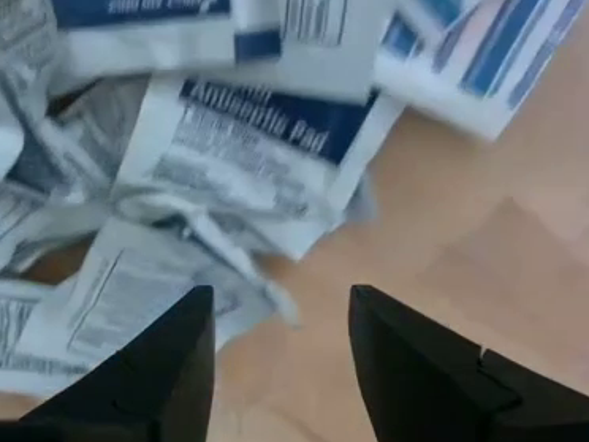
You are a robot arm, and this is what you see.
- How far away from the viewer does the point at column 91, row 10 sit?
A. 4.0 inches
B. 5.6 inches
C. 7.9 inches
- A. 4.0 inches
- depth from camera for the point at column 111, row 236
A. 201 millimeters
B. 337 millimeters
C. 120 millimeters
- C. 120 millimeters
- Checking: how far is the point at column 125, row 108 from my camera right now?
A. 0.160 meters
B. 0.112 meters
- B. 0.112 meters
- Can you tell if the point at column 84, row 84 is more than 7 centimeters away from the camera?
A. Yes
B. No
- A. Yes
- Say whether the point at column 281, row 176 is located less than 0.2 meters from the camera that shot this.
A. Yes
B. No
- A. Yes
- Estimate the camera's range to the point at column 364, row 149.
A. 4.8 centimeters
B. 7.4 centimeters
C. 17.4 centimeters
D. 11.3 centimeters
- D. 11.3 centimeters
